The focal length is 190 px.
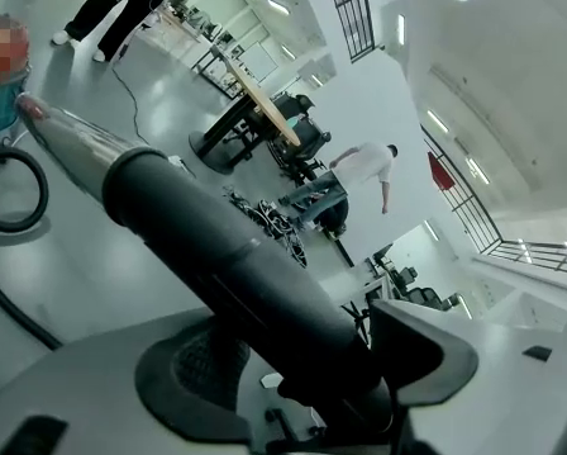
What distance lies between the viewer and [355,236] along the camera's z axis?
12.491 feet

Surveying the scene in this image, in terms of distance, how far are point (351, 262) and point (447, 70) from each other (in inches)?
260.66

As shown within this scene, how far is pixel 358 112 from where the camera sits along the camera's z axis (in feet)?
11.431

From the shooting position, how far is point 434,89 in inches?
180.51

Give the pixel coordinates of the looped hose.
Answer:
[0,205]

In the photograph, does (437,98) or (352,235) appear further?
(437,98)

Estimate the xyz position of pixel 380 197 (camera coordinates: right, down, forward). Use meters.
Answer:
(1.956, -0.601, 3.539)

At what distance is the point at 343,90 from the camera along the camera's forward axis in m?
3.580

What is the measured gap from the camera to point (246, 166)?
7.904 ft

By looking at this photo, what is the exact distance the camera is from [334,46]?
312.9 centimetres

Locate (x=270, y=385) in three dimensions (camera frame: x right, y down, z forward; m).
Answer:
(-0.090, 0.833, 0.872)

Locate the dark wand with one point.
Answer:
(234, 250)

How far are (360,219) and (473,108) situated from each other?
5509 mm

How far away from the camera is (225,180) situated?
71.64 inches

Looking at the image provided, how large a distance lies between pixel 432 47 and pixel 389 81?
298.3cm

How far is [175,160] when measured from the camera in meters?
1.343

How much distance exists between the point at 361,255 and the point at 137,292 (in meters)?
3.820

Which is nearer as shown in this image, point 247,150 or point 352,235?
point 247,150

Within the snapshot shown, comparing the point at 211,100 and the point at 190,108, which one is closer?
the point at 190,108
